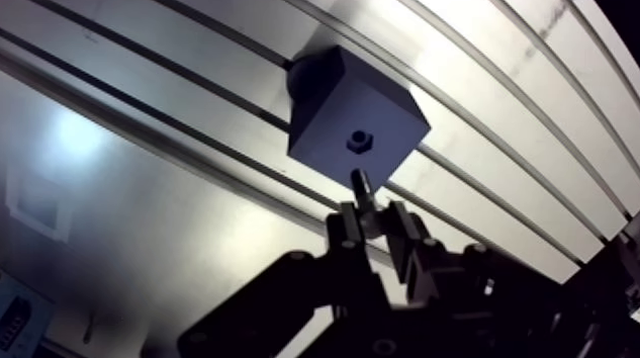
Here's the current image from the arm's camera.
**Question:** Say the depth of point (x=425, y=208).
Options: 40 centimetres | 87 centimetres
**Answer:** 40 centimetres

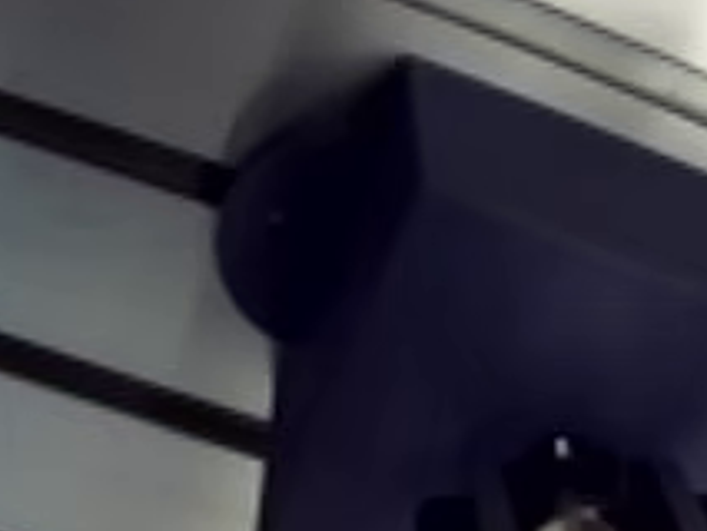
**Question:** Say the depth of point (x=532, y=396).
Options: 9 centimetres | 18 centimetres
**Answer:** 18 centimetres

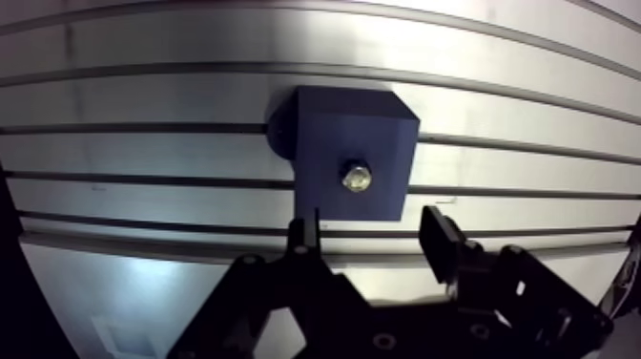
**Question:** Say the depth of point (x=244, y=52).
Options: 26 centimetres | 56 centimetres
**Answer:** 26 centimetres

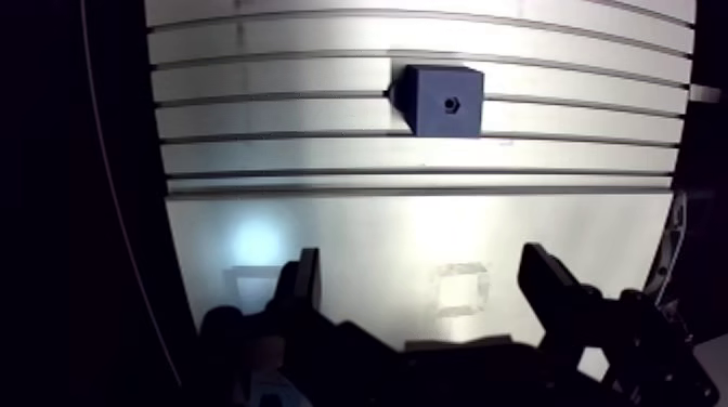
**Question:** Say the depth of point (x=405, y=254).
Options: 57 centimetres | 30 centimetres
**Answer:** 57 centimetres

